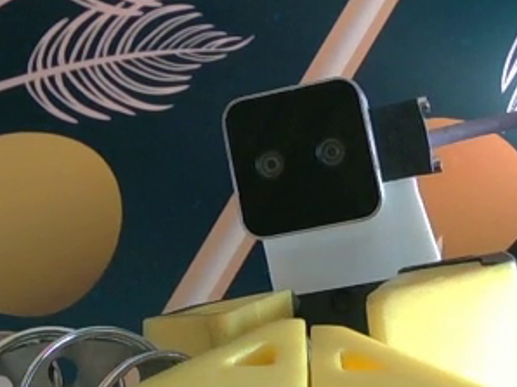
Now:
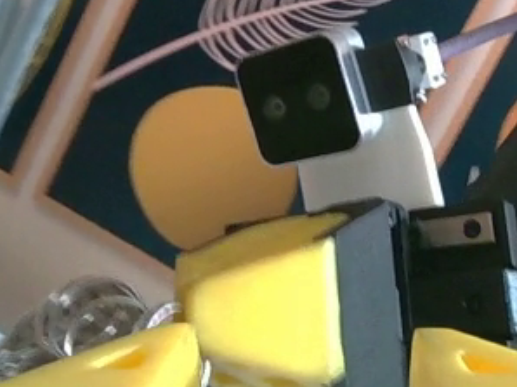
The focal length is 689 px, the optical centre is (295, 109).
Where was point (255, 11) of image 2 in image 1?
[88, 58]
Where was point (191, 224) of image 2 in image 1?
[1, 285]
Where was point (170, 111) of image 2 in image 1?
out of view
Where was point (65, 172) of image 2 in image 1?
out of view
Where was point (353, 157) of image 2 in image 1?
moved
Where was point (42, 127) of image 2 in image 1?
out of view
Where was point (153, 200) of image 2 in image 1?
out of view
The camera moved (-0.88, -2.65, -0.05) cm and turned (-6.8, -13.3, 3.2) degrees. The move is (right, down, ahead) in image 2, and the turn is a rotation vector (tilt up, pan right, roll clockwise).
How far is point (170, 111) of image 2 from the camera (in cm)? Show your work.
In image 1: out of view, so can't triangulate
Estimated depth: about 71.0 cm
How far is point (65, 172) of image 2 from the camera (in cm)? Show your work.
In image 1: out of view, so can't triangulate
Estimated depth: about 73.5 cm
